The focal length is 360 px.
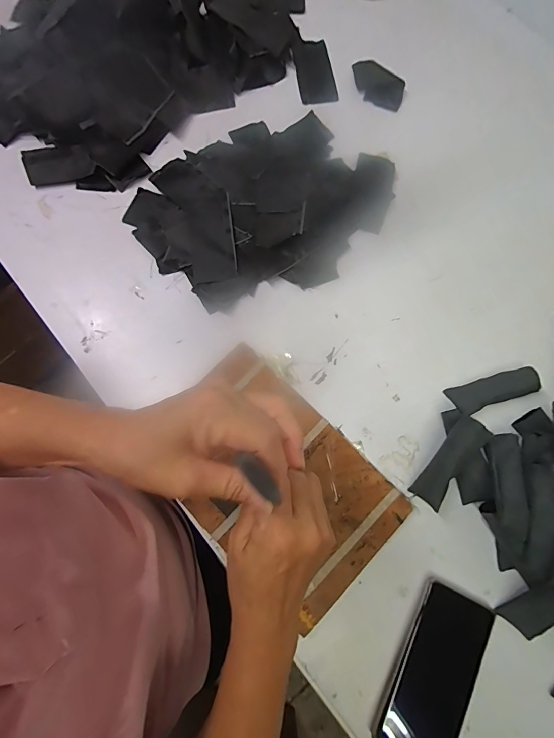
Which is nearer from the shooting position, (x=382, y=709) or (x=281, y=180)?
(x=382, y=709)

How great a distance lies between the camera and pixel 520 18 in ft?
1.986

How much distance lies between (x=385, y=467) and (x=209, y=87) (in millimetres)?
584

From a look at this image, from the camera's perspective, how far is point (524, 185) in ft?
1.709

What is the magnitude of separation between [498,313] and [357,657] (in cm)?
43.5

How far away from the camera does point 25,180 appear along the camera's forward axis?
495mm

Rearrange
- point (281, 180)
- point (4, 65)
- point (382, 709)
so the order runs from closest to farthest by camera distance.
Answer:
point (382, 709) → point (281, 180) → point (4, 65)

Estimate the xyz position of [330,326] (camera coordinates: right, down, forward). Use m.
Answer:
(0.068, -0.053, 0.456)

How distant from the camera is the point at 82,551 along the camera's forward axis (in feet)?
0.871

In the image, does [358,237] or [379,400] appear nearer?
[379,400]

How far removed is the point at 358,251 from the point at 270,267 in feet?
0.402

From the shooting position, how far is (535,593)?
36.1cm

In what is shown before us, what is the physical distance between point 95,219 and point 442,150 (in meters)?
0.502

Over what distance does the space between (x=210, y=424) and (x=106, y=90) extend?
20.23 inches

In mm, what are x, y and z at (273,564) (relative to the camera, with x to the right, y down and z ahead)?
(-2, 123, 226)

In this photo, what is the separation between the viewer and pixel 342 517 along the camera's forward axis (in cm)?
39.1

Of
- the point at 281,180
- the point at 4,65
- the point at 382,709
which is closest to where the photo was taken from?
the point at 382,709

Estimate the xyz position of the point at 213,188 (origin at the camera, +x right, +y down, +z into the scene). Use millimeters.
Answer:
(-82, -234, 464)

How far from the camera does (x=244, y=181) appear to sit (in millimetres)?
462

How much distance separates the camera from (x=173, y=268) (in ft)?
1.525

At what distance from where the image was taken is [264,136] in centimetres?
52.0

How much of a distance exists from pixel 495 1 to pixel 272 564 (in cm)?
91.8
